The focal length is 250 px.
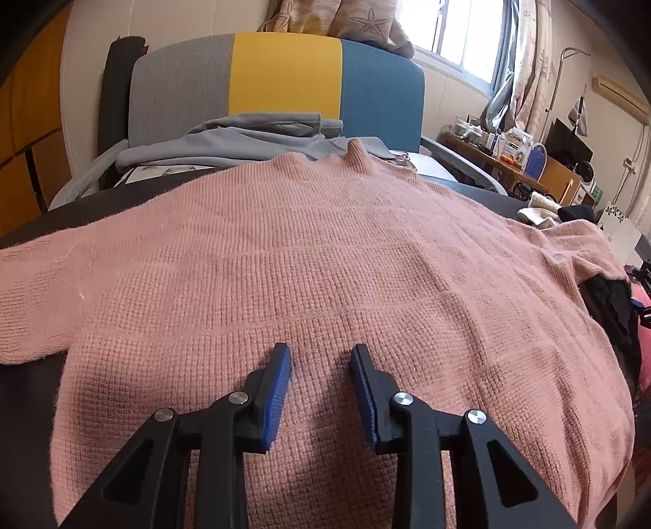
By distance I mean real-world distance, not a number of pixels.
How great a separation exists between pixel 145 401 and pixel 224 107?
0.827 metres

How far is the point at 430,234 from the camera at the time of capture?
22.1 cm

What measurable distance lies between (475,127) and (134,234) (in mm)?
1477

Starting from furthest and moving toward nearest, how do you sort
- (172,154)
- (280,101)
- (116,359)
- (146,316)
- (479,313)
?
(280,101)
(172,154)
(479,313)
(146,316)
(116,359)

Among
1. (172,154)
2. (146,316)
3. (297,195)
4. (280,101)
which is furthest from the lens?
(280,101)

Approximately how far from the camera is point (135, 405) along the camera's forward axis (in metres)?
0.086

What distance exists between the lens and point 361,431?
0.097 metres

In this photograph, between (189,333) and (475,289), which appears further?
(475,289)

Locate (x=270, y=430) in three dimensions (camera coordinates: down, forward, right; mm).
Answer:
(48, 70, -16)

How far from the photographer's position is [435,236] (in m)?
0.220

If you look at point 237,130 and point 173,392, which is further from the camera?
point 237,130

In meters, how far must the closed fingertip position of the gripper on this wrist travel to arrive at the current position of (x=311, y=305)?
0.027

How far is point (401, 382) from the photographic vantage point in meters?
0.116

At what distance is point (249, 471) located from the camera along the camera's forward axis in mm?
80

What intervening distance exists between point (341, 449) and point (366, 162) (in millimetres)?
330

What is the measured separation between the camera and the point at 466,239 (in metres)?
0.231

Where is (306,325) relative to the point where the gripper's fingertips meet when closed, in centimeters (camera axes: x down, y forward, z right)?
(-1.1, 0.5, -0.8)

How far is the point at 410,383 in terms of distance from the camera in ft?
0.380

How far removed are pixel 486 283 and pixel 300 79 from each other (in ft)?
2.670

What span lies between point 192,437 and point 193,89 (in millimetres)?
892

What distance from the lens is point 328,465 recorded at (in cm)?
8.6

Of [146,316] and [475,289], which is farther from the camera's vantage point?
[475,289]

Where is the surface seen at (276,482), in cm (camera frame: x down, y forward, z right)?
(8.3, 7.8, -1.8)

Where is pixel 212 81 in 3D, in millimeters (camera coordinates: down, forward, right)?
(-635, 539, -341)

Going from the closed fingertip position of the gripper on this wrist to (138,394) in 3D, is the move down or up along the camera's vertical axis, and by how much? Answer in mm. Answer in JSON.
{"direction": "down", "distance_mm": 20}

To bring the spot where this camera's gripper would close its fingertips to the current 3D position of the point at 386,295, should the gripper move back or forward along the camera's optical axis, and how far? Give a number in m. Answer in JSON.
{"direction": "forward", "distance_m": 0.028}

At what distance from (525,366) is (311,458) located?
0.507 ft
